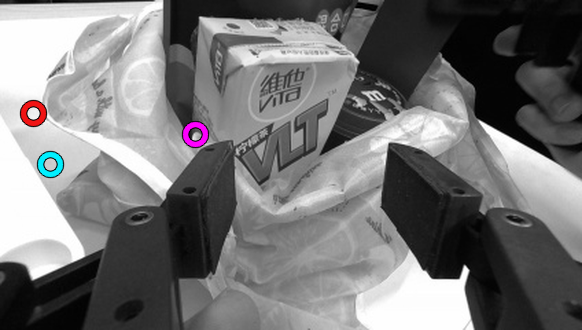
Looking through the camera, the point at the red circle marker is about 0.21 m away.
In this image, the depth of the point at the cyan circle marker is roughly 0.18 m.
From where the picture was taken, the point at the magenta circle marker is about 0.15 m away.
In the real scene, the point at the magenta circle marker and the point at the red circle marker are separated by 0.15 m, point to point.
